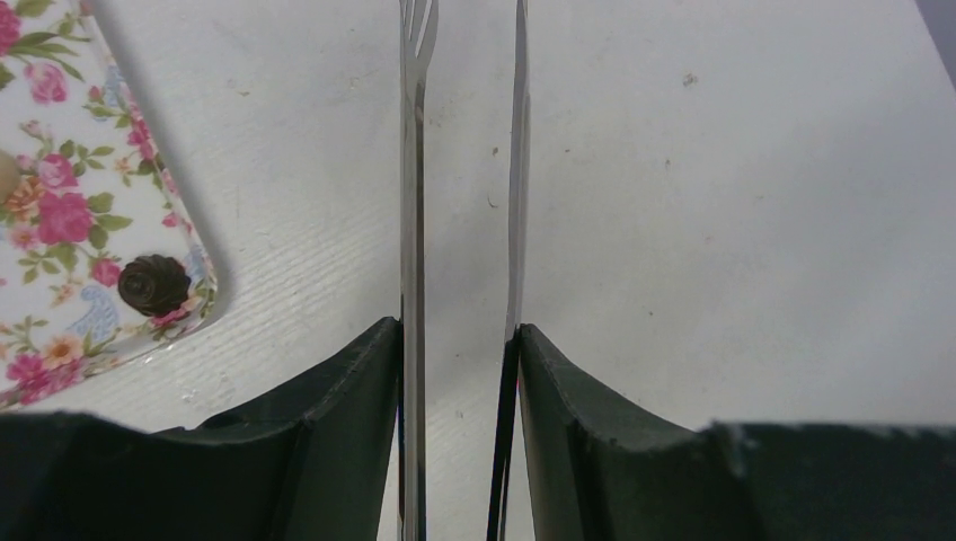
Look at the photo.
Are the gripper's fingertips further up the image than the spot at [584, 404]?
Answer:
yes
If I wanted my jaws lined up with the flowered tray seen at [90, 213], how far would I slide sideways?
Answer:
left 178 mm
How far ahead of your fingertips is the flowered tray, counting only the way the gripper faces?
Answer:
about 84 mm
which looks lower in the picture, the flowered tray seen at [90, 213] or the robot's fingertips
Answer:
the robot's fingertips
